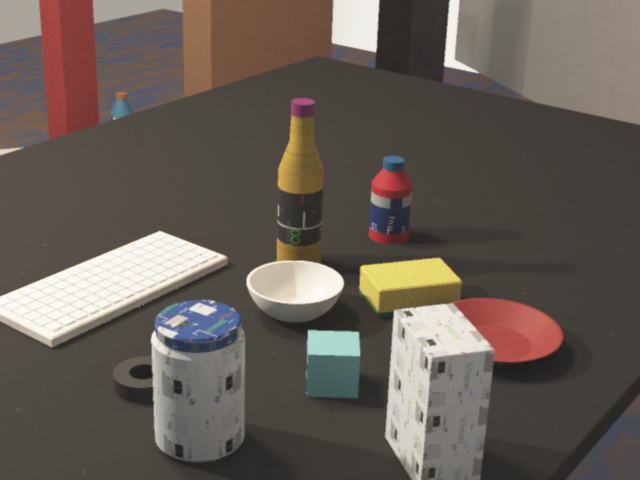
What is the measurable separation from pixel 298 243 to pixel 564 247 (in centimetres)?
40.4

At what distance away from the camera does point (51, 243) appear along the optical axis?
1.508m

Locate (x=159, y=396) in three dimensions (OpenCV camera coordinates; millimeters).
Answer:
(-155, 151, 1032)

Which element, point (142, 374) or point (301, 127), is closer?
point (142, 374)

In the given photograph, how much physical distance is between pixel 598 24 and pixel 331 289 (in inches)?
154.73

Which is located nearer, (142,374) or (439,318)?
(439,318)

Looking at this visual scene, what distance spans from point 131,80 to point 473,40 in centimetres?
190.9

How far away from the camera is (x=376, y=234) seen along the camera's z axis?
1547mm

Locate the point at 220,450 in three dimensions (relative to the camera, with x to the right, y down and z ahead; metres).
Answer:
(-0.097, 0.205, 1.045)

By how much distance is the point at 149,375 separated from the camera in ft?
3.890

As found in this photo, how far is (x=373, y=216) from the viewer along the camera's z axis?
1.543 metres

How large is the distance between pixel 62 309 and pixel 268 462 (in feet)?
1.243

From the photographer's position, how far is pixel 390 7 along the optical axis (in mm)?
4234

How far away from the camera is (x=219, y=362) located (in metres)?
1.005

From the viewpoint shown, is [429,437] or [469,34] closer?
[429,437]

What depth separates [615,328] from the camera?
1.333 m

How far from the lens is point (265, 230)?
1575 millimetres
